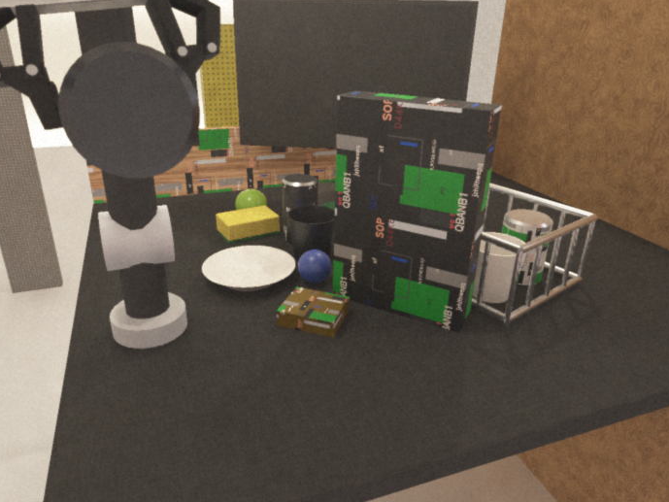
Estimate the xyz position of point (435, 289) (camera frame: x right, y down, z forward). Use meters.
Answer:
(0.139, 0.053, 0.704)

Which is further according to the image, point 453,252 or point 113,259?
point 453,252

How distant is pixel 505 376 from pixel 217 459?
1.155 ft

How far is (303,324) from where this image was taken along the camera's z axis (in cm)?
70.1

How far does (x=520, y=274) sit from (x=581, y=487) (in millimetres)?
794

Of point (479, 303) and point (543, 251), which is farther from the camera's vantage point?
point (543, 251)

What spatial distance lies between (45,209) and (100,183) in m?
1.18

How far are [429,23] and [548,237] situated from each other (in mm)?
562

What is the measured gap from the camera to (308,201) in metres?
0.93

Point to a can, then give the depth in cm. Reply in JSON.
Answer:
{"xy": [129, 110], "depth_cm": 19.8}

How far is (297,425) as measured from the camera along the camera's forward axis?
54.7cm

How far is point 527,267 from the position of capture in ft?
2.69

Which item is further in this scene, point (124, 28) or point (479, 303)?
point (479, 303)

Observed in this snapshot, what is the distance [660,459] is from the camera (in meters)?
1.07

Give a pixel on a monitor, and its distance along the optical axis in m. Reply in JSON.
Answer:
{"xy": [341, 57], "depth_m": 1.079}

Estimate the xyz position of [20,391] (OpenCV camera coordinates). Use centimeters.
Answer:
(-105.6, 47.3, 172.0)

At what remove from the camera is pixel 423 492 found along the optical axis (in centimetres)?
139.9

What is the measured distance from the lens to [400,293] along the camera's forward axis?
73.4 cm

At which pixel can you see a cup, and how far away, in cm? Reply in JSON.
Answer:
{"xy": [311, 232], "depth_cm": 85.6}

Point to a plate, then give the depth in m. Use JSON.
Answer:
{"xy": [249, 267], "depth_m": 0.868}

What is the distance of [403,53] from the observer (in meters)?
1.07
